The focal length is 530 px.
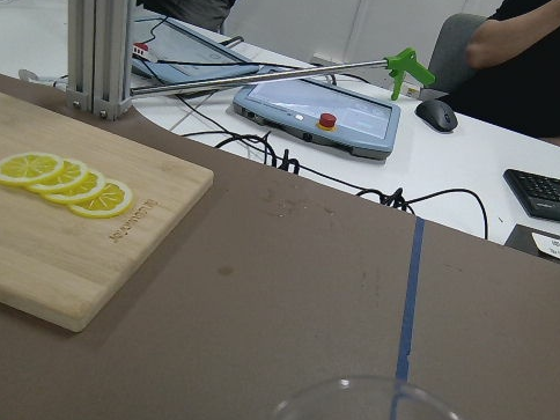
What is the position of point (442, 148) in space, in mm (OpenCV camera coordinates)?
(322, -122, 1045)

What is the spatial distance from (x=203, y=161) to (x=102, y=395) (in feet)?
1.019

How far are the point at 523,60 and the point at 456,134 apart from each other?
46.2 cm

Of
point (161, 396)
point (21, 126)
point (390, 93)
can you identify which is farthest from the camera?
point (390, 93)

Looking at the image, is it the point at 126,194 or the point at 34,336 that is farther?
the point at 126,194

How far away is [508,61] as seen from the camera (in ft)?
4.664

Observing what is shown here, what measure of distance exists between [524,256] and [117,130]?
485mm

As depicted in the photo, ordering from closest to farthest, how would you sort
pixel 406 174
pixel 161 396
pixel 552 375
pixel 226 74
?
1. pixel 161 396
2. pixel 552 375
3. pixel 406 174
4. pixel 226 74

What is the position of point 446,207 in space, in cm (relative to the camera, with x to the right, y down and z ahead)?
(27.2, -0.4, 86.1)

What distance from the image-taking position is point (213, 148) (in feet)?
2.101

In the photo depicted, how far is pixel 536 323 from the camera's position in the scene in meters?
0.510

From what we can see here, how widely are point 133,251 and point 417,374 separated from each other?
252mm

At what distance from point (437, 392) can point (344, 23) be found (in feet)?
7.201

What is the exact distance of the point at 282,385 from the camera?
391 mm

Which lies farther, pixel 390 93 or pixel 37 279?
pixel 390 93

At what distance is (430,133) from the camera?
109.2cm

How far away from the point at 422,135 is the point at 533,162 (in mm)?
247

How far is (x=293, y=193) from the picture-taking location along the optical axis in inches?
23.71

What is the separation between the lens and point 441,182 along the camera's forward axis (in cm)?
93.2

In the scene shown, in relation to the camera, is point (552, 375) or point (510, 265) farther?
point (510, 265)

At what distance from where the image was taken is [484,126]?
119.2 centimetres

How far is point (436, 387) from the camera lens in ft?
1.376

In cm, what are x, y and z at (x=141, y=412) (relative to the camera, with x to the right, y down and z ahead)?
(-9.0, 13.2, 35.2)
